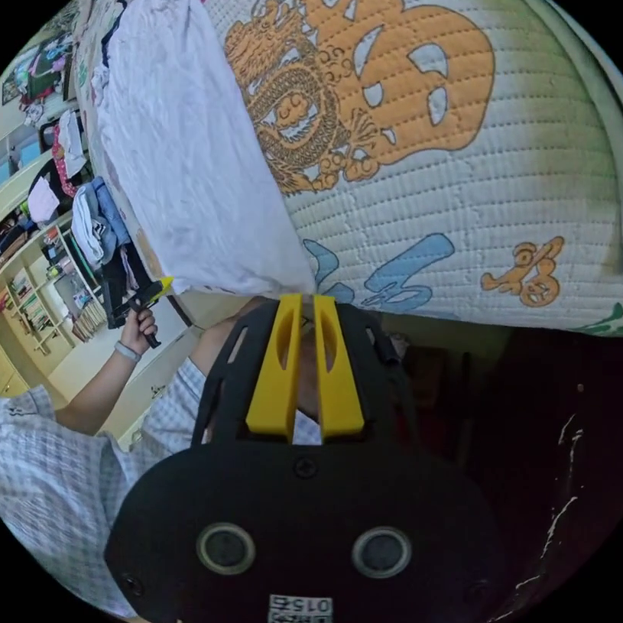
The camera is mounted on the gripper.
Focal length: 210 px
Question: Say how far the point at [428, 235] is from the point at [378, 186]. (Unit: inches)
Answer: 1.6 inches

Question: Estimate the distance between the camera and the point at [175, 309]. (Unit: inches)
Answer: 101.7 inches

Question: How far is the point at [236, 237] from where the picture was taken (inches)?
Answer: 7.7 inches

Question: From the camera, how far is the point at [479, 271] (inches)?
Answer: 4.1 inches

